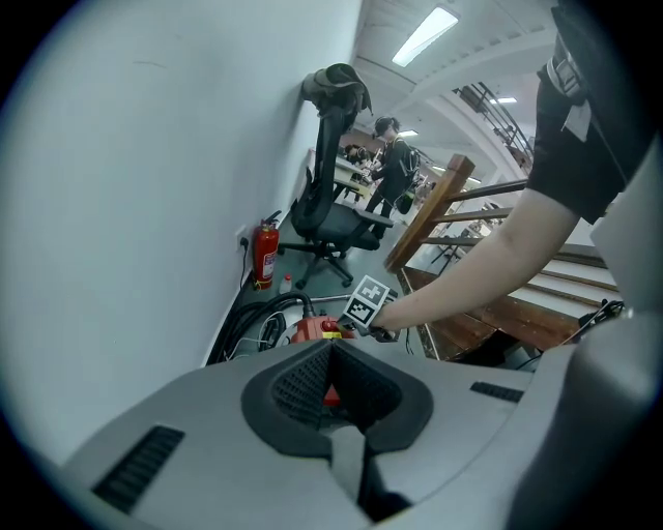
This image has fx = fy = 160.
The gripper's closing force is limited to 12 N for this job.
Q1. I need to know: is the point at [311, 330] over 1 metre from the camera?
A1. no

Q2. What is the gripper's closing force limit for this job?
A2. The closing force limit is 12 N.

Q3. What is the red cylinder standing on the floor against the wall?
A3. It is a fire extinguisher.

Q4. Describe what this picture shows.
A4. A wide-angle view past a gripper shows a person's arm reaching down near a black-and-white marker, with an office chair and a red fire extinguisher by a white wall and a wooden railing on the right.

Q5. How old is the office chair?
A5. I can't tell the chair's age from a photo.

